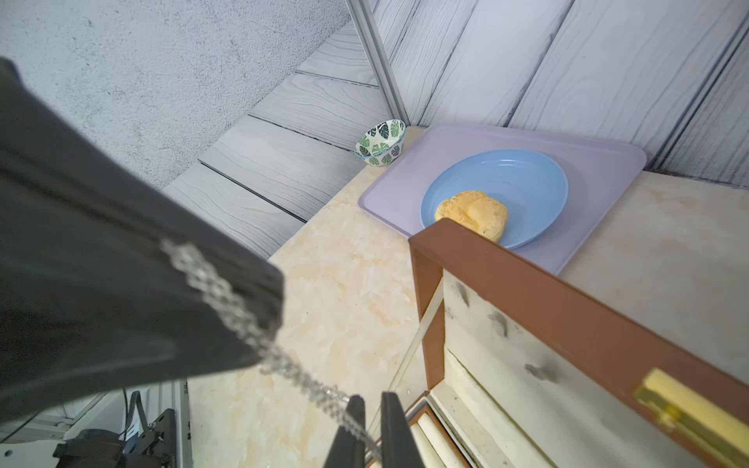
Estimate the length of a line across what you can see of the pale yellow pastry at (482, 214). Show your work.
Actual span ≈ 8.9 cm
Edge pixels: (443, 200), (505, 223)
Span in pixels = √((505 - 443)² + (223 - 200)²) = 66 px
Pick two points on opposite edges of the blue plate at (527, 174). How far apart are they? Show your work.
Actual span ≈ 18.7 cm
Edge pixels: (436, 177), (562, 211)
Span in pixels = √((562 - 436)² + (211 - 177)²) = 131 px
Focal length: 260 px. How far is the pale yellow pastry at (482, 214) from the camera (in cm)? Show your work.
Distance from the camera = focal length · actual span / span in pixels = 260 · 8.9 / 66 = 35.1 cm
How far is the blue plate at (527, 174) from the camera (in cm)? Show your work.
Distance from the camera = focal length · actual span / span in pixels = 260 · 18.7 / 131 = 37.1 cm
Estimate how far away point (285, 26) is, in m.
0.496
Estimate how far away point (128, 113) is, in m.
0.420
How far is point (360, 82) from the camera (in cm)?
60.3
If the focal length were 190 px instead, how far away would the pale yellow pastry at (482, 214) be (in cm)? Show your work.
Distance from the camera = focal length · actual span / span in pixels = 190 · 8.9 / 66 = 25.6 cm
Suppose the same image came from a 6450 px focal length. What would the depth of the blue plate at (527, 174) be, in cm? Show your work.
Distance from the camera = focal length · actual span / span in pixels = 6450 · 18.7 / 131 = 920.7 cm
